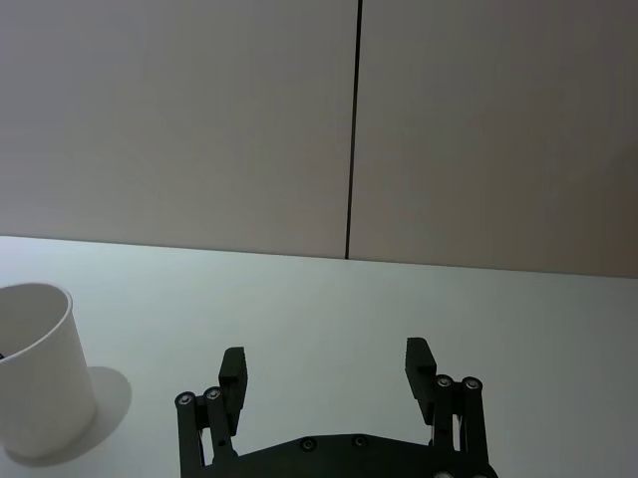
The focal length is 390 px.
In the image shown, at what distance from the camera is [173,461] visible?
34.8cm

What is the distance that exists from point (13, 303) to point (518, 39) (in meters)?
0.555

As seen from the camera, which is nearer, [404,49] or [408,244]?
[404,49]

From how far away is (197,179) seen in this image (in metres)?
0.550

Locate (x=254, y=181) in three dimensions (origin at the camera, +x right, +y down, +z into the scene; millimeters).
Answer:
(-92, -80, 546)

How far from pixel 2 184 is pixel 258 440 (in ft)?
1.758

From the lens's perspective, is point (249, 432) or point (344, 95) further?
point (344, 95)

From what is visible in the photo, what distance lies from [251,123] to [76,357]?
1.072ft

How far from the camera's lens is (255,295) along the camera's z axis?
0.513m

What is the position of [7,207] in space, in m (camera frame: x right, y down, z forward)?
(-0.481, -0.048, 0.595)

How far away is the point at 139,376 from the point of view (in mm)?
413

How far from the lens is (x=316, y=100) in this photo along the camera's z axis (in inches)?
18.97

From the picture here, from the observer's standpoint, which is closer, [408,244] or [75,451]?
[75,451]

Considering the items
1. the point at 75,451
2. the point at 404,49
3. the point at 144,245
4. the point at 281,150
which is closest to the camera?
the point at 75,451

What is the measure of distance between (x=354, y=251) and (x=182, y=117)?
0.992ft

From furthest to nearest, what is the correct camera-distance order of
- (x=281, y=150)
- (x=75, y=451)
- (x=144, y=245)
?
(x=144, y=245) > (x=281, y=150) > (x=75, y=451)

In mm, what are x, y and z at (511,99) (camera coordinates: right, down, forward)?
(226, -166, 461)

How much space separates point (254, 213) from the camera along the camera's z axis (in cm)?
57.2

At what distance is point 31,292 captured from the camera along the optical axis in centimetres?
31.9

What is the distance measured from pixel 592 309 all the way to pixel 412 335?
0.267 m

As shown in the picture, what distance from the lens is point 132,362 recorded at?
1.395 feet

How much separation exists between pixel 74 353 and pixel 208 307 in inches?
7.29

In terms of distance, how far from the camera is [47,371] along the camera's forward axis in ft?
0.973
